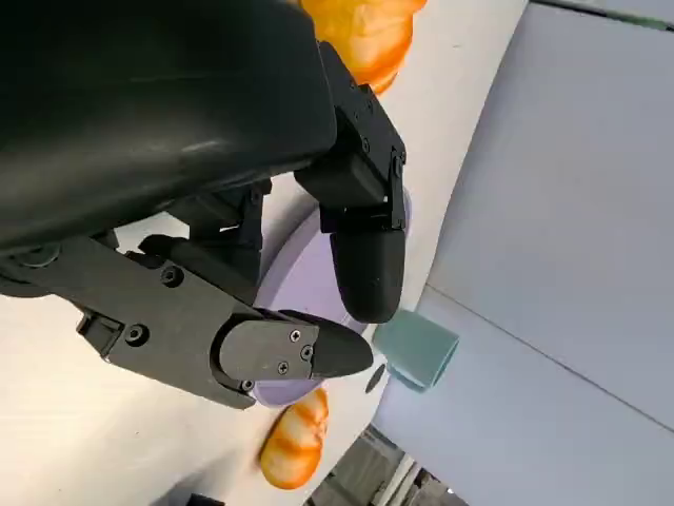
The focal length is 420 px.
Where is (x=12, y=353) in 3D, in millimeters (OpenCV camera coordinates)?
(-128, 39, 159)

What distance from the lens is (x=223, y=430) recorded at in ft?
1.106

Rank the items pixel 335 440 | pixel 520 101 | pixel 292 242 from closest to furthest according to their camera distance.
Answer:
1. pixel 292 242
2. pixel 520 101
3. pixel 335 440

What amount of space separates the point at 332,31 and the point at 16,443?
231 millimetres

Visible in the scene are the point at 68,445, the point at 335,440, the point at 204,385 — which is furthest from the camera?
the point at 335,440

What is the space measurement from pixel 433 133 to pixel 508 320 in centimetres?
29.0

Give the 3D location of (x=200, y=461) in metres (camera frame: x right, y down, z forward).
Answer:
(-0.114, 0.166, 0.329)

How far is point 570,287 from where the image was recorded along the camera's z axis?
0.492 m

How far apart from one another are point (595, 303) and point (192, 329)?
508mm

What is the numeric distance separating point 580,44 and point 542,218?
0.610 ft

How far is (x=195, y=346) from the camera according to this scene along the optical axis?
92mm

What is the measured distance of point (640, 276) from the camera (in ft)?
1.445

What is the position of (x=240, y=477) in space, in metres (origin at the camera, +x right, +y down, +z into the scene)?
(-0.100, 0.219, 0.404)

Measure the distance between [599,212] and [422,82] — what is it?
0.840 feet

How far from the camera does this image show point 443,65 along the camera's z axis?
36.3 centimetres

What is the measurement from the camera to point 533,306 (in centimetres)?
53.1

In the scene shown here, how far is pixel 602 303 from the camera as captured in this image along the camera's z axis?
1.552ft

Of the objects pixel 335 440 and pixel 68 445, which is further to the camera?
pixel 335 440

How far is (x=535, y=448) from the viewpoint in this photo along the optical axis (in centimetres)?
58.8

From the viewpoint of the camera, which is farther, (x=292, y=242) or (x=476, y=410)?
(x=476, y=410)

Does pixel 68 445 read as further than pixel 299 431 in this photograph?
No

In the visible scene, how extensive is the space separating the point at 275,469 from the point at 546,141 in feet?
1.473

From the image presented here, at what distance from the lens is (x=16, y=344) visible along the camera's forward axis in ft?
0.520
